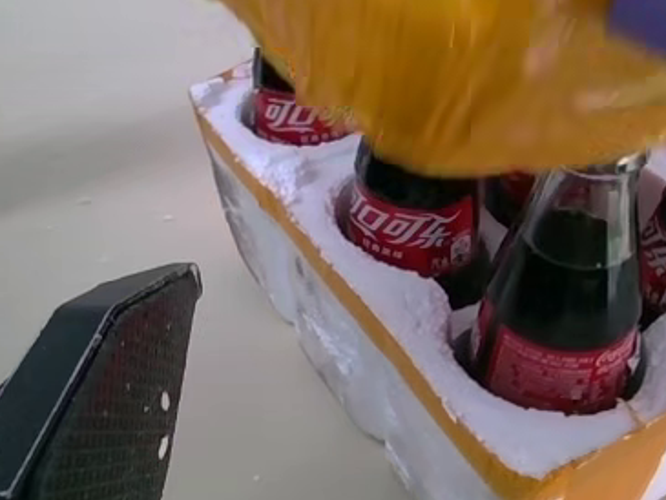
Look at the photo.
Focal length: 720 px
Nearer to camera: pixel (617, 402), or pixel (115, 298)?
=> pixel (115, 298)
What's the z-distance of the cola bottles at (561, 309) from the camera? A rough figure will do.
=> approximately 20 cm
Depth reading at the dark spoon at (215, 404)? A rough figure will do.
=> not in view
